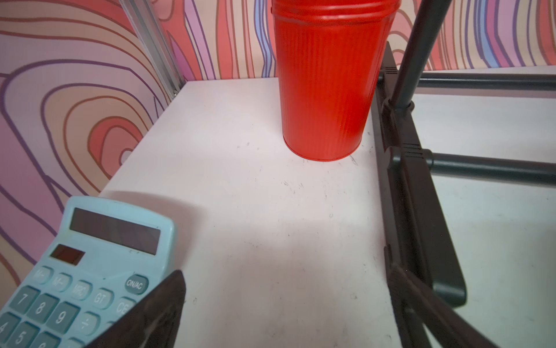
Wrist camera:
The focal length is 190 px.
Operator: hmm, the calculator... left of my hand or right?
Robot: left
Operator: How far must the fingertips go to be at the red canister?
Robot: approximately 6.2 inches
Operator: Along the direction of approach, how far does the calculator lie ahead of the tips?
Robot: approximately 1.8 inches
